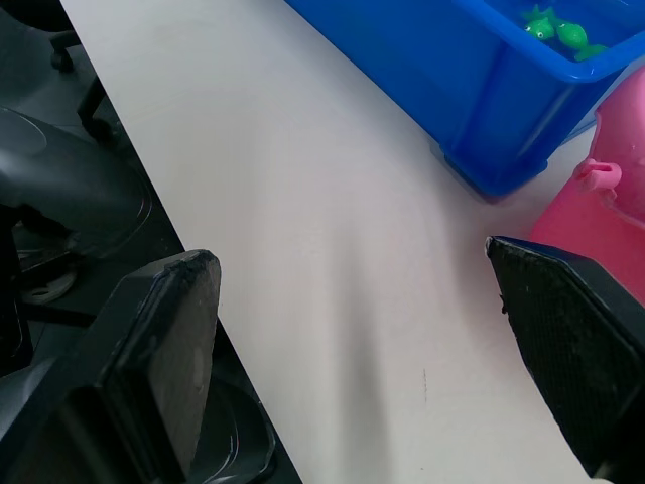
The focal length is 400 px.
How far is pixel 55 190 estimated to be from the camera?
1.138ft

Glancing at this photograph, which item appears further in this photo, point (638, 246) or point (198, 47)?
point (198, 47)

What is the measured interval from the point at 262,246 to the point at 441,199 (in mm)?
114

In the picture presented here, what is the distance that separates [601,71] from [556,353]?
142mm

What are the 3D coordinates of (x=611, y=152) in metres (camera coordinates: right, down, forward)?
(0.112, -0.033, 0.150)

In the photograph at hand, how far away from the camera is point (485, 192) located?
0.755 ft

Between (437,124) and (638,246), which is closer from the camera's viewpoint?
(638,246)

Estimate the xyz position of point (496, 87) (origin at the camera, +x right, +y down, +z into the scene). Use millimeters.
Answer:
(86, -74, 192)

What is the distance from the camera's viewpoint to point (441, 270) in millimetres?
221

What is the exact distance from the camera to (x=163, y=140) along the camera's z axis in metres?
0.266

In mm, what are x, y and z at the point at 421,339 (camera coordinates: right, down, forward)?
(51, 52, 201)

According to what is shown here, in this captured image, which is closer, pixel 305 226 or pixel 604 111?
pixel 604 111

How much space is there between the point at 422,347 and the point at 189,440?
151mm

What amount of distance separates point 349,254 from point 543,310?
0.152 metres

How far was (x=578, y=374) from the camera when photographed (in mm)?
66

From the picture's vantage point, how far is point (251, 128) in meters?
0.273

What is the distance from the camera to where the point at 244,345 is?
0.198m

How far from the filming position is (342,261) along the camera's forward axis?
22.3cm

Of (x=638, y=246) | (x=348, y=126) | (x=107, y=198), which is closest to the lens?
(x=638, y=246)

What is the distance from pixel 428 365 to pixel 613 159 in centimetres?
11.9

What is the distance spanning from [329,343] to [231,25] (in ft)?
0.923

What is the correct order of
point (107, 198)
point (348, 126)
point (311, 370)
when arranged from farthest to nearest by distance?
point (107, 198) > point (348, 126) > point (311, 370)

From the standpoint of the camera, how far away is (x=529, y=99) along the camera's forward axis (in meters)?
0.180
